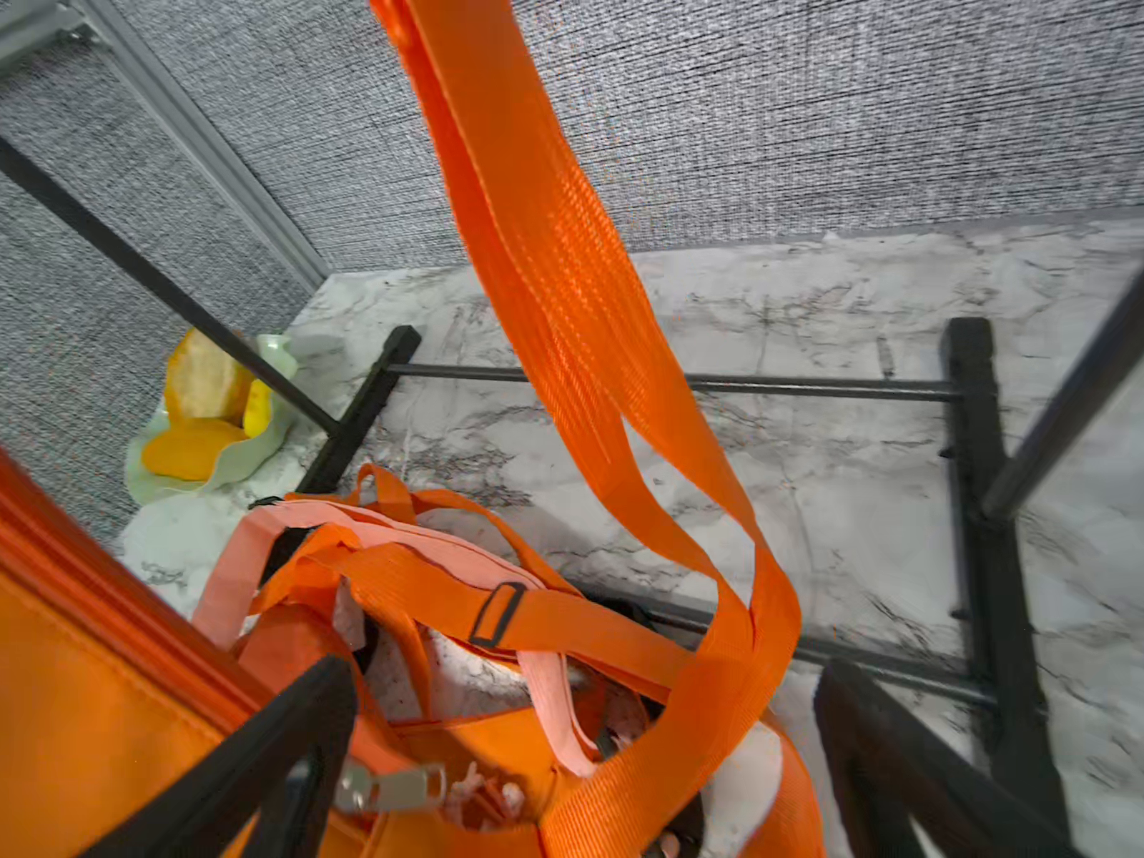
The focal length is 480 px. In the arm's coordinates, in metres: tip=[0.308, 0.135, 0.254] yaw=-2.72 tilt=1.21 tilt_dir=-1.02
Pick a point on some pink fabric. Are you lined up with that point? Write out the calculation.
Pink fabric: at (482, 570)
Spot straight below the gripper: (725, 805)
Offset right in the picture ≈ -0.153 m
Offset up in the picture ≈ 0.135 m
Picture right, in the arm's axes = (cos(yaw), sin(yaw)) = (cos(-2.72), sin(-2.72)) = (-0.912, -0.409)
Picture up, in the arm's axes = (-sin(yaw), cos(yaw)) = (0.409, -0.912)
Move = offset right × picture right + offset up × picture up = -0.153 × (-0.912, -0.409) + 0.135 × (0.409, -0.912) = (0.195, -0.061) m
New position = tip + move = (0.308, 0.135) + (0.195, -0.061) = (0.503, 0.074) m
Distance to move = √(0.195² + (-0.061)²) = 0.204 m
Lined up (within 0.02 m)? 0.204 ≥ 0.02, so no
